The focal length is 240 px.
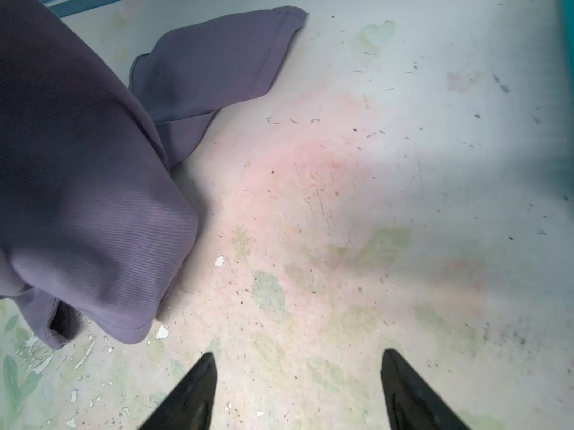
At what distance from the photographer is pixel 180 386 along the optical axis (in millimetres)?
74

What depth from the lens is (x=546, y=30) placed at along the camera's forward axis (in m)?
0.213

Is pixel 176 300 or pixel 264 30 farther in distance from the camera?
pixel 264 30

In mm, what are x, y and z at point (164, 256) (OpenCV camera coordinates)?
(-114, 37, 230)

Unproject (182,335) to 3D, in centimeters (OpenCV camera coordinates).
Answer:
(-10.9, 11.8, 25.2)

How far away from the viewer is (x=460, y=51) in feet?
0.762

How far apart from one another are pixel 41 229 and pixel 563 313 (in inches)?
14.97

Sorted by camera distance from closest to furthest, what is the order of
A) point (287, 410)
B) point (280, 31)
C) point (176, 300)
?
point (287, 410)
point (176, 300)
point (280, 31)

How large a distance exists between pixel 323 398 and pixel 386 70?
29.8cm

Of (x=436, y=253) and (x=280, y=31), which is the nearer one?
(x=436, y=253)

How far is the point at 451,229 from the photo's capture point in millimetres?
199

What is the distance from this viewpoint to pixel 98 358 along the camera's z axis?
0.912ft

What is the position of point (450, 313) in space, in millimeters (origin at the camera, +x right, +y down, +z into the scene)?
(129, 73, 185)

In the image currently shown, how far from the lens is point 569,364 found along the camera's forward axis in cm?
15.6

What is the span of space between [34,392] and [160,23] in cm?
50.0

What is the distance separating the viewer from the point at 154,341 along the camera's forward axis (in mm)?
261

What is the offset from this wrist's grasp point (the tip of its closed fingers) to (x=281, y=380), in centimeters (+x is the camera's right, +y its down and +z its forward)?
(-0.7, 8.5, 12.0)

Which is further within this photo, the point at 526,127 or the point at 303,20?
the point at 303,20

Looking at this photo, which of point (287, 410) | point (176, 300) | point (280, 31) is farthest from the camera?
point (280, 31)

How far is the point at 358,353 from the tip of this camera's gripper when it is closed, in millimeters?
133

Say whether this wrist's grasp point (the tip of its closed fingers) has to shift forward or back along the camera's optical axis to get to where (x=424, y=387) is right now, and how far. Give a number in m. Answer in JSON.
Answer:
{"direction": "back", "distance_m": 0.023}

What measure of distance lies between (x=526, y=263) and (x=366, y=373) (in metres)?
0.148

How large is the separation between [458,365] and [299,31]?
1.176ft

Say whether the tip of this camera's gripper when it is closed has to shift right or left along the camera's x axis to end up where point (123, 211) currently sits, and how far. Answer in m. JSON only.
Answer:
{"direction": "left", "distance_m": 0.140}

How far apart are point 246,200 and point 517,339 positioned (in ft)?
0.832

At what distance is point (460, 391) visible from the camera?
0.172 m

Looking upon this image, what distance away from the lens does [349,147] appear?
0.245m
